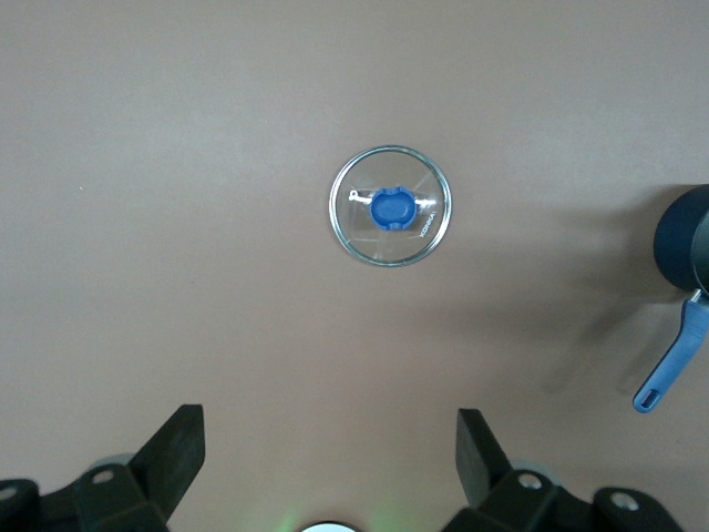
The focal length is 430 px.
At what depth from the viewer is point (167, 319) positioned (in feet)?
2.138

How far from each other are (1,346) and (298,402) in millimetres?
467

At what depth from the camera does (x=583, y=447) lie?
688mm

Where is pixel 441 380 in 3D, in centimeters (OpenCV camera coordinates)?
(13.0, 17.1, 66.8)

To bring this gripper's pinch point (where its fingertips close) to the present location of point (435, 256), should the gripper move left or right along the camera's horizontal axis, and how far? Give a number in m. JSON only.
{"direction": "right", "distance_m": 0.125}

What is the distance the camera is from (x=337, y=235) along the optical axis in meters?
0.625

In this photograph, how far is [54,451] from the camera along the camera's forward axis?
693mm

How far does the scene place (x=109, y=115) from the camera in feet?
1.957

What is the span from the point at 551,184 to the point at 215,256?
497 mm

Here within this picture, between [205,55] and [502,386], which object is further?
[502,386]

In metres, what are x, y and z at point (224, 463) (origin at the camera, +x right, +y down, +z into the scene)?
(-0.218, 0.315, 0.697)

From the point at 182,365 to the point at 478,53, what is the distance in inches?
24.68

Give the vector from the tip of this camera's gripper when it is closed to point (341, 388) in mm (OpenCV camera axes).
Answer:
(-15, 122, 507)

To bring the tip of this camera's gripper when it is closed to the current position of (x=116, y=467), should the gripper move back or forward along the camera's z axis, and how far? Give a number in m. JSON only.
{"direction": "back", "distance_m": 0.049}

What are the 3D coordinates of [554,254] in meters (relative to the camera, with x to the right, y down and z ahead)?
(0.289, -0.024, 0.630)

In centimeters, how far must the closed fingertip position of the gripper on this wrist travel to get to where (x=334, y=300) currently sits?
48.2

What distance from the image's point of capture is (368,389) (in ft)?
2.204

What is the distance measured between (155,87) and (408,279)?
0.447m

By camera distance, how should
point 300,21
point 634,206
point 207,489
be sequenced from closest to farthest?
point 300,21
point 634,206
point 207,489

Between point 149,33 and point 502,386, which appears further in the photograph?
point 502,386

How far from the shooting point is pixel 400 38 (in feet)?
1.891

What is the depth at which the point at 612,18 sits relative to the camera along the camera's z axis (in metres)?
0.570

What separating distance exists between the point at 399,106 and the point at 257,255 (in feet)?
0.958

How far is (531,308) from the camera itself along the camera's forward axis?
2.117ft

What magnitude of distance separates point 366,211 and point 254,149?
180mm

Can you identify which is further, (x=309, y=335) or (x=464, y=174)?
(x=309, y=335)

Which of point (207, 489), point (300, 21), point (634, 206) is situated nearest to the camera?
point (300, 21)
